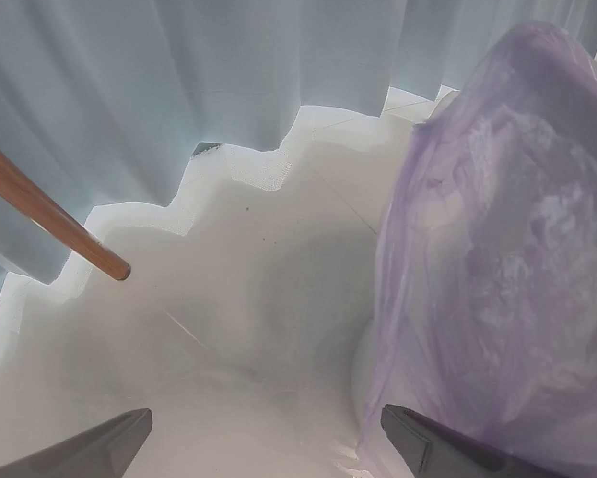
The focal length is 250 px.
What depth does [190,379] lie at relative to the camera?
21.3 centimetres

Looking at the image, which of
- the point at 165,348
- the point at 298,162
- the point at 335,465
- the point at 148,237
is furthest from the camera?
the point at 298,162

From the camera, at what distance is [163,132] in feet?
0.919

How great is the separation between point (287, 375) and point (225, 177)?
0.998ft

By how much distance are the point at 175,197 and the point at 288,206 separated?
17.8 centimetres

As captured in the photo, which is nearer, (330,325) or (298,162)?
(330,325)

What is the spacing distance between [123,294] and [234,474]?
9.95 inches

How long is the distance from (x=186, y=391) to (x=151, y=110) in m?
0.321

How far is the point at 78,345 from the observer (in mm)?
223

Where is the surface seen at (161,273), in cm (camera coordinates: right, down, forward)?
(-17.4, 4.0, 28.5)

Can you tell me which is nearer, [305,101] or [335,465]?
[335,465]

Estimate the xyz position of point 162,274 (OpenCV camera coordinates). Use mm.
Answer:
(-172, 41, 285)

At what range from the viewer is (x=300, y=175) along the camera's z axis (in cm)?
38.5

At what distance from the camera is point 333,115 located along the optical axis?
492 millimetres

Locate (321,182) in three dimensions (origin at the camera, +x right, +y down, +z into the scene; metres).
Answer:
(0.035, -0.085, 0.377)

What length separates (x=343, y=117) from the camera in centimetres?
48.9

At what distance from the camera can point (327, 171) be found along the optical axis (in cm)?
39.1

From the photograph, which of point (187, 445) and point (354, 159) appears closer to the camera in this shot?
point (187, 445)

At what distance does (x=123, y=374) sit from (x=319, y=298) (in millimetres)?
243

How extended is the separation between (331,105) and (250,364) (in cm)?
43.9

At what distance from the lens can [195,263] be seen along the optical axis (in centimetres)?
29.5

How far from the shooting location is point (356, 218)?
0.337 m

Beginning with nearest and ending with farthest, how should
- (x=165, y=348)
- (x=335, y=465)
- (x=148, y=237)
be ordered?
(x=335, y=465) < (x=165, y=348) < (x=148, y=237)
